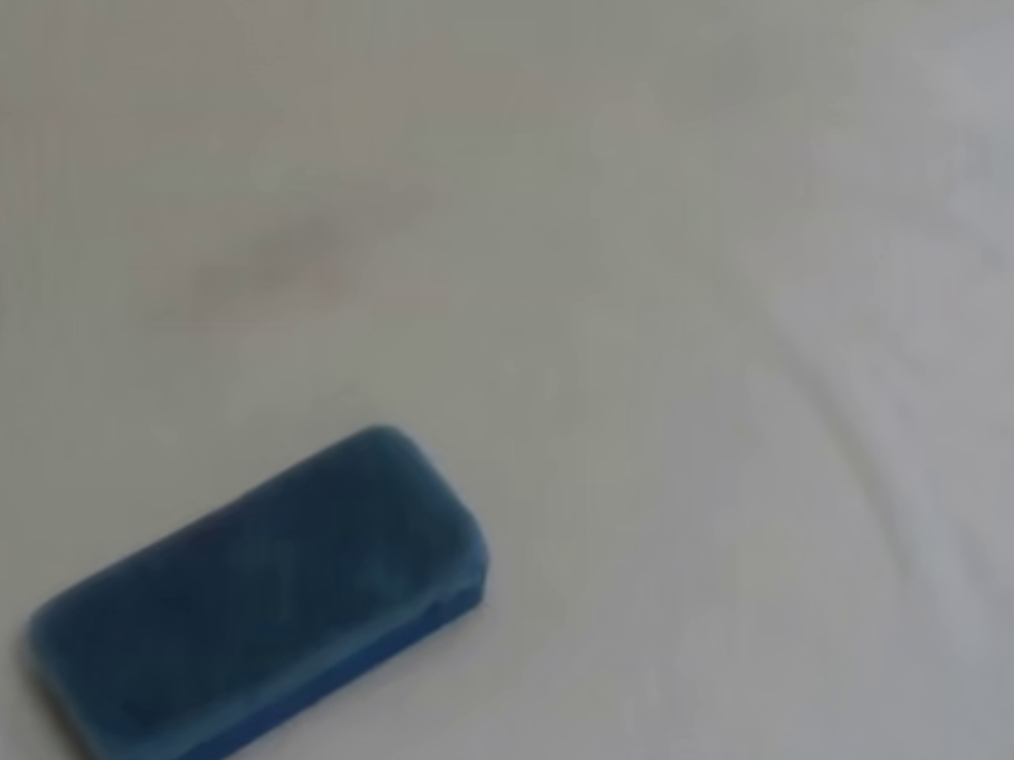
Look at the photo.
To pick up the small rectangular block eraser, how wide is it across (centimeters)? -> 5.5 cm
distance camera the small rectangular block eraser
I need it in centimeters. -> 38.5 cm
